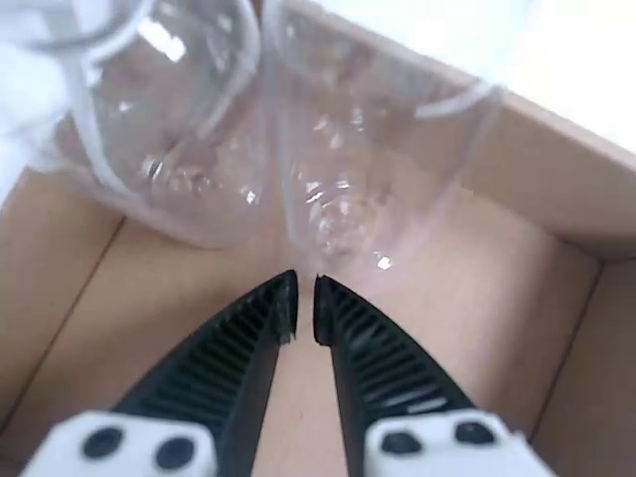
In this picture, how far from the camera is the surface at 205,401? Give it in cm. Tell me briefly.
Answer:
The surface at 205,401 sits about 8.4 centimetres away.
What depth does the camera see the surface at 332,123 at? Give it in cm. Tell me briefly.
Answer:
I'd say 16.0 centimetres.
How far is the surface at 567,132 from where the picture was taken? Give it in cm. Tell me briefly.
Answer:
I'd estimate 11.4 centimetres.
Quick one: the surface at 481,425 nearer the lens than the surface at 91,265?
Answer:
Yep.
